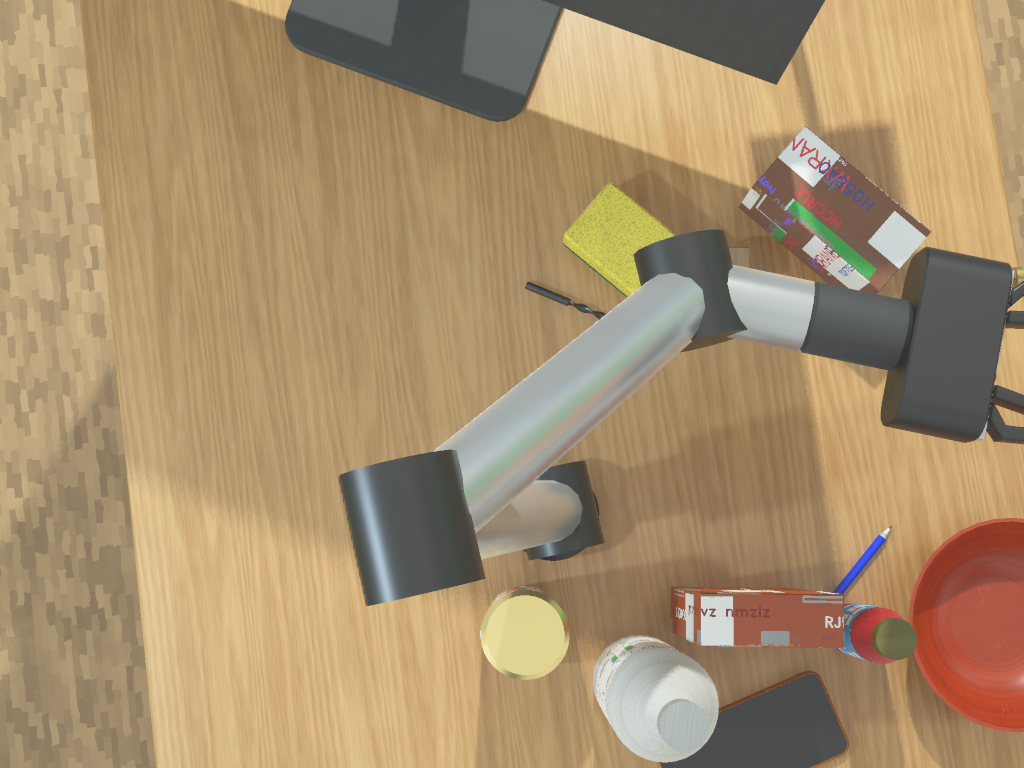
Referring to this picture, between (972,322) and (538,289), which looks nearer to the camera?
(972,322)

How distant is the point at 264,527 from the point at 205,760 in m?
0.194

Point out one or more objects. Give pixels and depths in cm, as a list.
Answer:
- box [758, 617]: 99.2 cm

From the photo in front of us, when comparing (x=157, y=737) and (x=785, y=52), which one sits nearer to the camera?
(x=785, y=52)

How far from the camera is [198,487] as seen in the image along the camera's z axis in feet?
3.873

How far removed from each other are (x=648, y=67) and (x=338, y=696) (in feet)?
1.945

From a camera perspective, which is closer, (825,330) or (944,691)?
(825,330)

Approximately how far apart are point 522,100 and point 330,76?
0.167m

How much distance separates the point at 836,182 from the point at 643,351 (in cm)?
42.3

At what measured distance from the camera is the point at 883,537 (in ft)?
3.838

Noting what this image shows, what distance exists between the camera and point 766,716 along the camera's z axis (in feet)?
3.779

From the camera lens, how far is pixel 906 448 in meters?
1.186

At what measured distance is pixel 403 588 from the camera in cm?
63.9

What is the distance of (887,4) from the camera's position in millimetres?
1231

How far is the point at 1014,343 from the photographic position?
119.7 cm

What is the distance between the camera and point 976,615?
3.825ft

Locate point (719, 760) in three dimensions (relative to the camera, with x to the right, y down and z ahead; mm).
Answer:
(168, 305, 1148)

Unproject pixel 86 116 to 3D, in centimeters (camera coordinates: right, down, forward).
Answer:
(-65.0, -40.9, 216.7)
